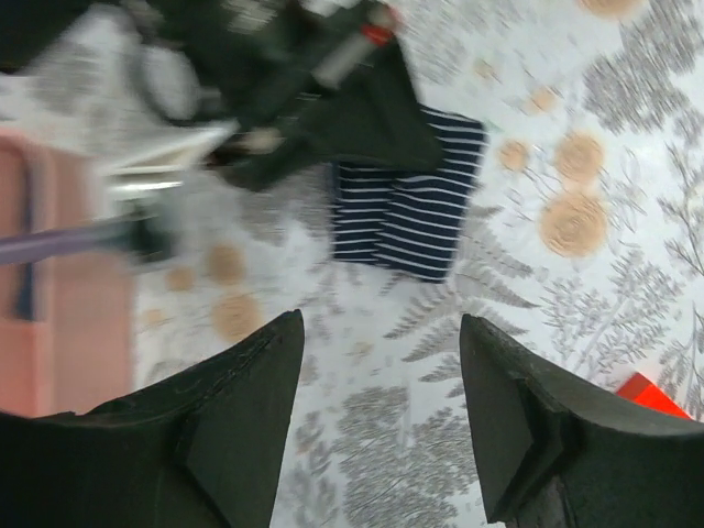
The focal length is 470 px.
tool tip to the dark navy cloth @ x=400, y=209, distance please About 5.9 in from the dark navy cloth @ x=400, y=209.
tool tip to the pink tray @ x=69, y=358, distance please About 9.7 in from the pink tray @ x=69, y=358.
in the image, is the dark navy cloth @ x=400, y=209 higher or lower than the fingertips The dark navy cloth @ x=400, y=209 is higher in the image.
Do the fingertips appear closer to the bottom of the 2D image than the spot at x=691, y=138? Yes.
